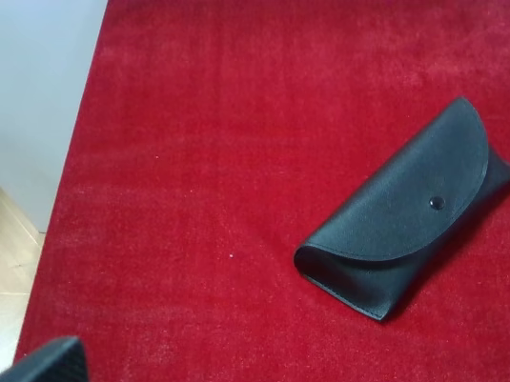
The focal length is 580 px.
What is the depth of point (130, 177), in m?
0.442
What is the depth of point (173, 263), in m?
0.402
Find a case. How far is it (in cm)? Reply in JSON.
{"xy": [409, 213], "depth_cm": 38.1}
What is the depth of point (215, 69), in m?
0.501
